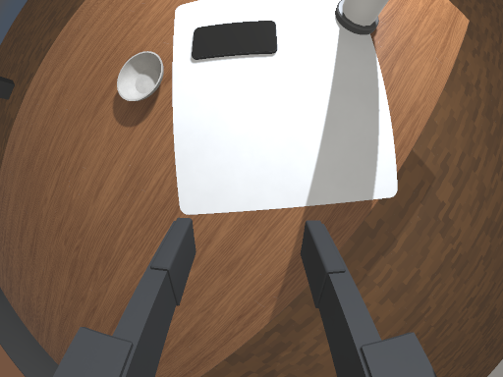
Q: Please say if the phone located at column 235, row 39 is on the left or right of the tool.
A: That's left.
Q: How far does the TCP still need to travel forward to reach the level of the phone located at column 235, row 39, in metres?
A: 0.332 m or so.
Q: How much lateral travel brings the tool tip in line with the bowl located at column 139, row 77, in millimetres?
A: Around 221 mm left.
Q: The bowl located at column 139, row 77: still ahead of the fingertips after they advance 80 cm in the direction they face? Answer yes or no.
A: No.
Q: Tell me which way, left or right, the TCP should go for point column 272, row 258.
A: Right, judging by the image.
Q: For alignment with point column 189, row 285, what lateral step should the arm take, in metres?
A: Looks like 0.118 m left.
